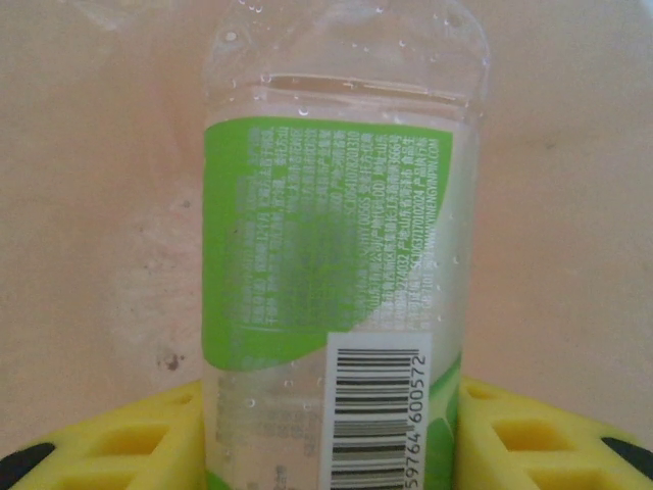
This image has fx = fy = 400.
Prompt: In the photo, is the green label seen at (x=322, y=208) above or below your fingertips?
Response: The green label seen at (x=322, y=208) appears above the fingertips in the photo.

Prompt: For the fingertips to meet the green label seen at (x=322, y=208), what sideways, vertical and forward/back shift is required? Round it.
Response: It's 0 cm left, 5 cm up and 1 cm back.

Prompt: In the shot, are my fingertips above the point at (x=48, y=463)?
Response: Yes.

